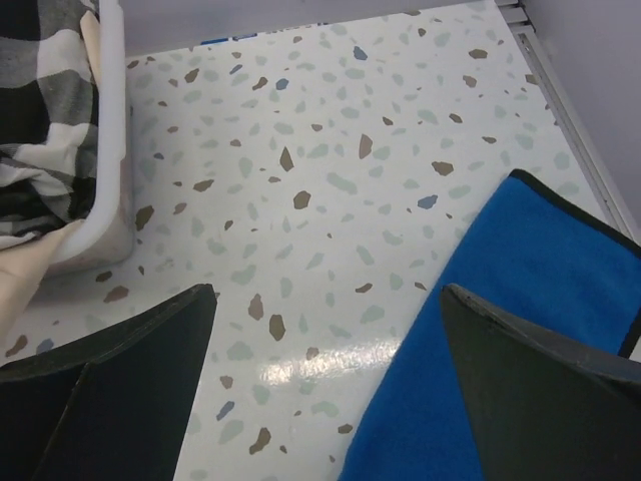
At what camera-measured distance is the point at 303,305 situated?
1.026 ft

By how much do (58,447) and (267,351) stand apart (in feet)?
0.784

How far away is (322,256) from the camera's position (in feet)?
1.076

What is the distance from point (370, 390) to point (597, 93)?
1.158 ft

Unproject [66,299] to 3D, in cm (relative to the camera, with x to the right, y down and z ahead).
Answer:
(-21.4, 4.3, 31.9)

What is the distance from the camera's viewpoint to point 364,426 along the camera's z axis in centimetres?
27.0

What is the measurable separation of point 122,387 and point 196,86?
1.249 feet

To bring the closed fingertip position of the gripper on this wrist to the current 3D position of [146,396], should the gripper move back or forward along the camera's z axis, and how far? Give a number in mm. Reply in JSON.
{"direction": "back", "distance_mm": 53}

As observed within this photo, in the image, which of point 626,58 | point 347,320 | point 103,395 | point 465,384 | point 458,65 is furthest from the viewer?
point 458,65

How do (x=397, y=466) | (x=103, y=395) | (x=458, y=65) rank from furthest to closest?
(x=458, y=65)
(x=397, y=466)
(x=103, y=395)

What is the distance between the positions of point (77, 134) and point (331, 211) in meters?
0.192

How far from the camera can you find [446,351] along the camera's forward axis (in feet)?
0.949

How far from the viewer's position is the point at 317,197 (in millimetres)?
348

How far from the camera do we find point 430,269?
0.321 meters

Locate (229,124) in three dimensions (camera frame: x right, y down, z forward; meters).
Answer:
(-0.096, -0.118, 0.381)

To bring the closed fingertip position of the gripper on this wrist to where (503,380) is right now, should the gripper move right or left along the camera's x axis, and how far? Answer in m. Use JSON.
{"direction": "right", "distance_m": 0.045}

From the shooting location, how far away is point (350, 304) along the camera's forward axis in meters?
0.312

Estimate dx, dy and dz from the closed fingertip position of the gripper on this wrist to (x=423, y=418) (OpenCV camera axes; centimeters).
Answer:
(6.7, 10.1, 12.3)

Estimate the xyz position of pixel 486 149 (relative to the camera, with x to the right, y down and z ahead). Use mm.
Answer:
(146, -89, 362)

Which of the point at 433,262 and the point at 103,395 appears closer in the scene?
the point at 103,395

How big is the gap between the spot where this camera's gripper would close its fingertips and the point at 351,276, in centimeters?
17.3

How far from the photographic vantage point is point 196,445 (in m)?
0.277

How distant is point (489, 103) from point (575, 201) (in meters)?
0.124

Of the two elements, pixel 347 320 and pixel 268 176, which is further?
pixel 268 176

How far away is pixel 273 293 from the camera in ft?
1.041

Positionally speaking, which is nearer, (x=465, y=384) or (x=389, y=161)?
(x=465, y=384)

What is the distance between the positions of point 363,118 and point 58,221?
0.266 meters
